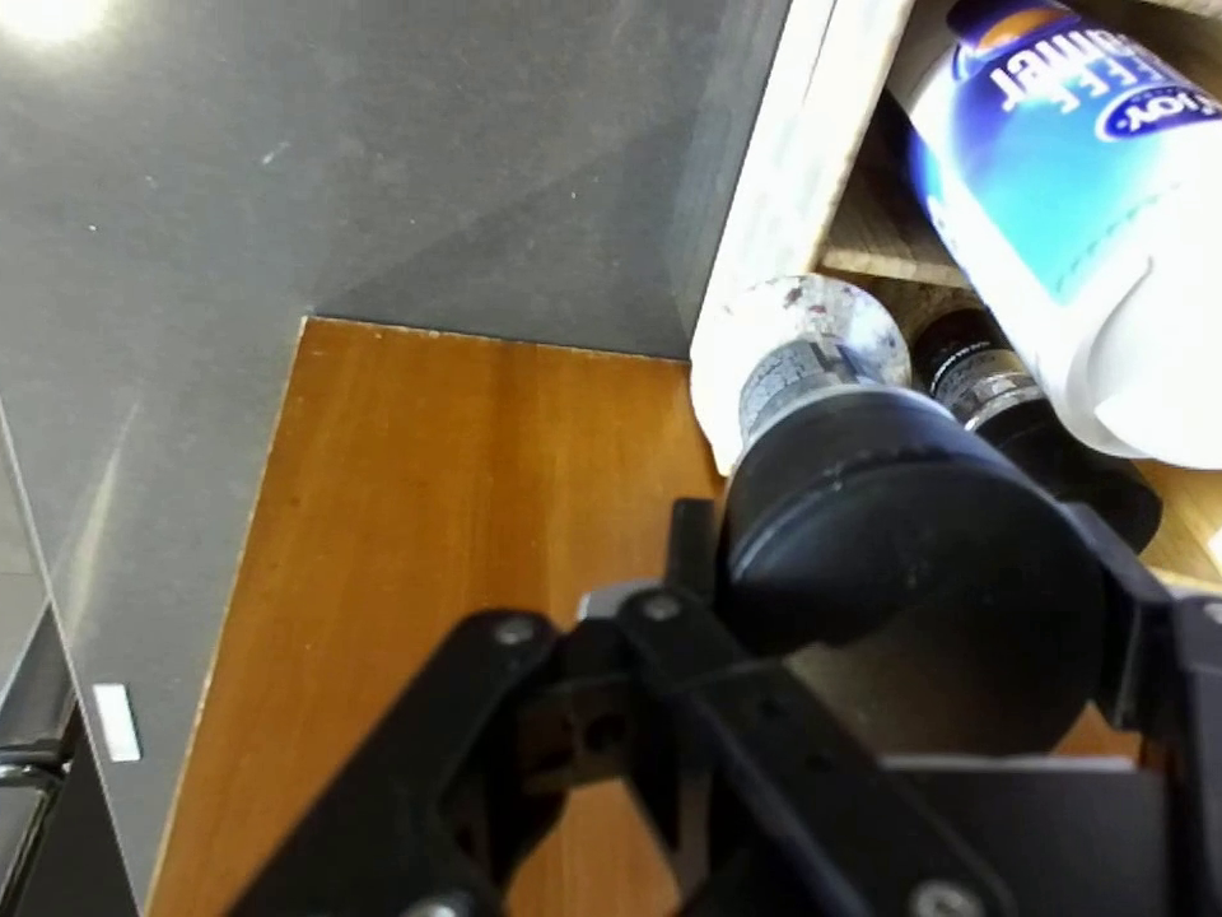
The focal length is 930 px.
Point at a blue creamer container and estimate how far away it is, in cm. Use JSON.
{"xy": [1169, 259], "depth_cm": 20.1}
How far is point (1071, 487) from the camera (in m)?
0.301
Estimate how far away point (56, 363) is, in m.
0.386
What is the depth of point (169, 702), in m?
0.547
